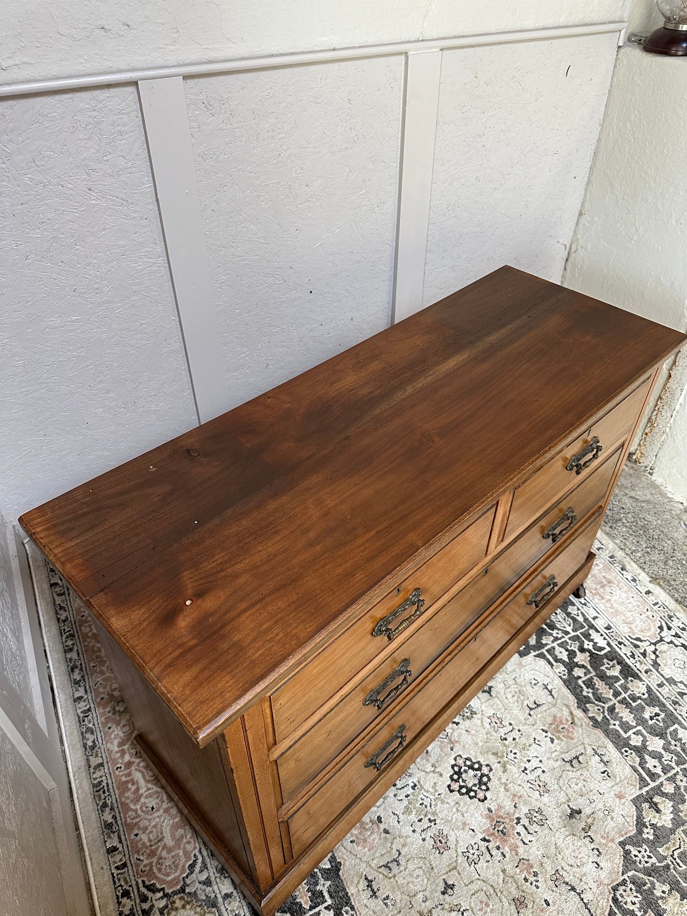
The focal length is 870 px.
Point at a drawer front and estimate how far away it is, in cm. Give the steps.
Pixel: (434, 637)
Endpoints: (280, 782), (618, 455)
Size in the image = √((618 − 280)² + (782 − 455)²) = 470 px
Actual size ≈ 76.3 cm
Distance from the camera = focal length × actual size / size in the image = 870 × 76.3 / 470 = 141.2 cm
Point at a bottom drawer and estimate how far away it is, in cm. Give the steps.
Pixel: (433, 695)
Endpoints: (293, 852), (595, 516)
Size in the image = √((595 − 293)² + (852 − 516)²) = 452 px
Actual size ≈ 79.4 cm
Distance from the camera = focal length × actual size / size in the image = 870 × 79.4 / 452 = 152.8 cm
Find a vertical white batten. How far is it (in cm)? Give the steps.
Pixel: (185, 238)
Endpoints: (158, 79), (212, 417)
Size in the image = √((212 − 158)² + (417 − 79)²) = 342 px
Actual size ≈ 60.2 cm
Distance from the camera = focal length × actual size / size in the image = 870 × 60.2 / 342 = 153.1 cm
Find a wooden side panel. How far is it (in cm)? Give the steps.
Pixel: (179, 756)
Endpoints: (95, 621), (251, 872)
Size in the image = √((251 − 95)² + (872 − 621)²) = 296 px
Actual size ≈ 46.7 cm
Distance from the camera = focal length × actual size / size in the image = 870 × 46.7 / 296 = 137.3 cm
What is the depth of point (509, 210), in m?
2.043
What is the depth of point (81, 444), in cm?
165.7
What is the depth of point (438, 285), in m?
2.042
